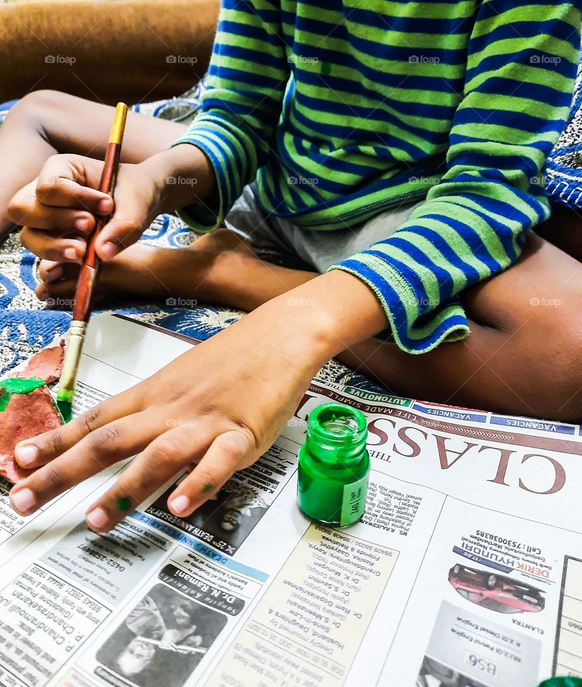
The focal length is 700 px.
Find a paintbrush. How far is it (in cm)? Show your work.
Pixel: (89, 275)
Edge pixels: (65, 421), (122, 102)
Span in the image = sqrt((122 - 65)^2 + (421 - 102)^2) = 324 px
Real span: about 15.7 cm
Depth = focal length * real span / span in the image = 700 * 15.7 / 324 = 33.9 cm
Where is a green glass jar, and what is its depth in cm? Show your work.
Pixel: (334, 465)
Edge pixels: (331, 524), (338, 403)
Span in the image = sqrt((338 - 331)^2 + (524 - 403)^2) = 121 px
Real span: about 4.7 cm
Depth = focal length * real span / span in the image = 700 * 4.7 / 121 = 27.2 cm
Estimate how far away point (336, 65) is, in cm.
39.5
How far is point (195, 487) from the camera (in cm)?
26.2
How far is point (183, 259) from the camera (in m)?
0.428
